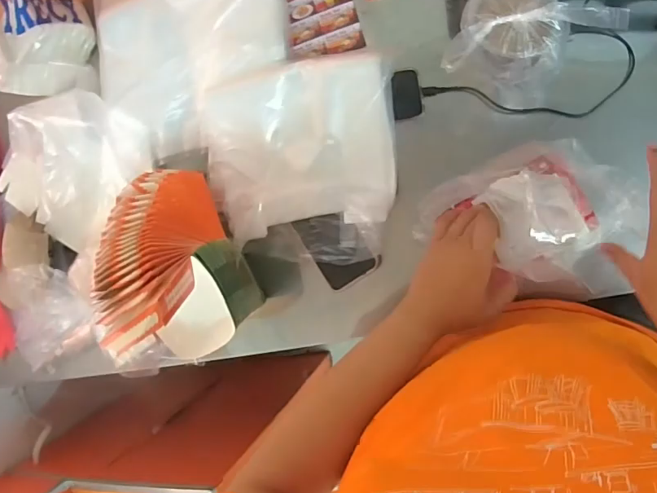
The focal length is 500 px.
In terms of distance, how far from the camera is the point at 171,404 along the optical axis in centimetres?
146.9

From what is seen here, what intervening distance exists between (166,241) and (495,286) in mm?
369

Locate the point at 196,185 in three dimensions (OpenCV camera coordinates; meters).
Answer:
(-0.184, -0.085, 0.673)

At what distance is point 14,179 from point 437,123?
0.823m

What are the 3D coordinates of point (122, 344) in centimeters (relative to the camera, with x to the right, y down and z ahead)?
(-23.1, 10.0, 51.0)

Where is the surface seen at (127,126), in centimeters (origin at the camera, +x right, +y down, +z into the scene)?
(-32.3, -18.8, 72.6)

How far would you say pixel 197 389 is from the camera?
1547 mm

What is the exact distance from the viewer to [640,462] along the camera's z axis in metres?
0.228

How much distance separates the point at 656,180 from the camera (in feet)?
1.155

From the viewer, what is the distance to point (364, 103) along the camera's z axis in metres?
0.633

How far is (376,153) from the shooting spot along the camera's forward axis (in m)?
0.649

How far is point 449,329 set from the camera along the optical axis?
511 mm

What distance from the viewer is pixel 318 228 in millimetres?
681

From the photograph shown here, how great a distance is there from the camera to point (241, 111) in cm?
64.7
